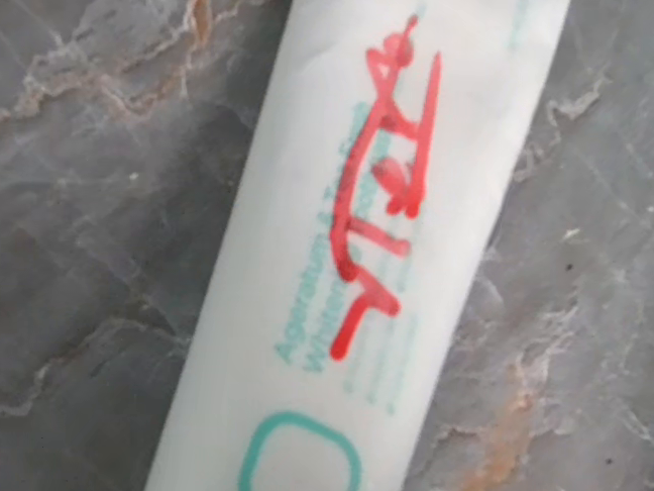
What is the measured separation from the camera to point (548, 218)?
12.8 centimetres

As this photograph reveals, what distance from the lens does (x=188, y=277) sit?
0.101 metres

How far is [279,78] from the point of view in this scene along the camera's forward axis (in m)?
0.104

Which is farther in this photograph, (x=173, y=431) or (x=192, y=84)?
(x=192, y=84)

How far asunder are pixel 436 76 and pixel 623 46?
0.162ft

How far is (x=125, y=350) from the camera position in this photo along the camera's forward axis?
9.6 cm

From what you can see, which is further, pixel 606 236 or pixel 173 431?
pixel 606 236

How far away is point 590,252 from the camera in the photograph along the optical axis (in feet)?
0.426

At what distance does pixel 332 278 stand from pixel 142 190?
0.032 metres

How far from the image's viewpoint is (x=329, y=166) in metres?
0.097

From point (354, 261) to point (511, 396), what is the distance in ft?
0.143

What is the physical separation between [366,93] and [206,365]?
4.5cm

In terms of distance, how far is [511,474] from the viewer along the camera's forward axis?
117 mm

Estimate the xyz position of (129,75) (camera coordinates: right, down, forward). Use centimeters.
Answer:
(-3.1, -2.4, 10.3)

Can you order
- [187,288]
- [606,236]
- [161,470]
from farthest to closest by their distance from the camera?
[606,236] > [187,288] > [161,470]

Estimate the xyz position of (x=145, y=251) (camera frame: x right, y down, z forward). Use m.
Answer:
(-0.028, 0.001, 0.099)

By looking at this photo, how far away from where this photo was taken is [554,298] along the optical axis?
0.126 m

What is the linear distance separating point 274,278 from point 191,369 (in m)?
0.015

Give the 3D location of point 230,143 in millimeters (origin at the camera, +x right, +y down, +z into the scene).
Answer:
(-16, -15, 107)

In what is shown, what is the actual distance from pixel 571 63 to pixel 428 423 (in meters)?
0.068

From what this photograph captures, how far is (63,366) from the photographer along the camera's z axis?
92mm

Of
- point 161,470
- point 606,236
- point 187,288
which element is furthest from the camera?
point 606,236
